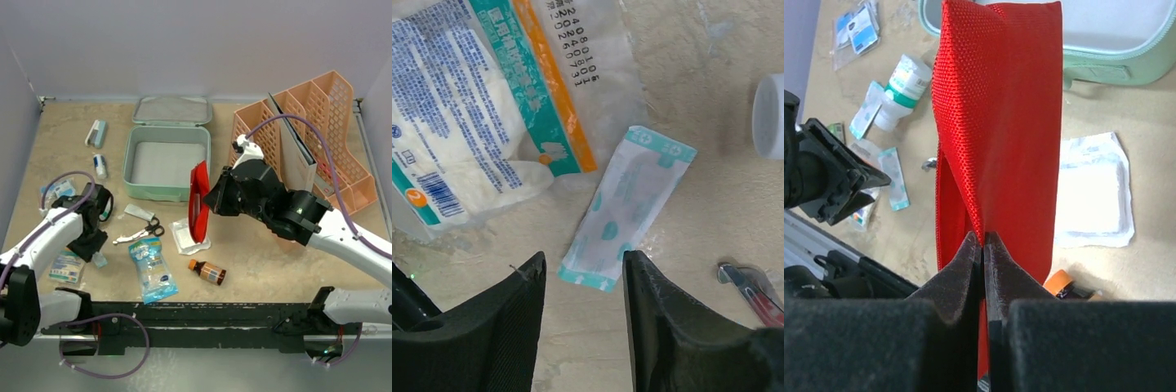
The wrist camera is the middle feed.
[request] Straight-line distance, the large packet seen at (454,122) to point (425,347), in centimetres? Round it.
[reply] 12 centimetres
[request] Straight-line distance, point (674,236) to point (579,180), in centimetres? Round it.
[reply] 5 centimetres
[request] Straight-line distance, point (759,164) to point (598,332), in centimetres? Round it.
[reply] 13 centimetres
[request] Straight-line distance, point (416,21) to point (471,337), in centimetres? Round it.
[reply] 12 centimetres
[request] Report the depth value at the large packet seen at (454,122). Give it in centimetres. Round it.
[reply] 15 centimetres
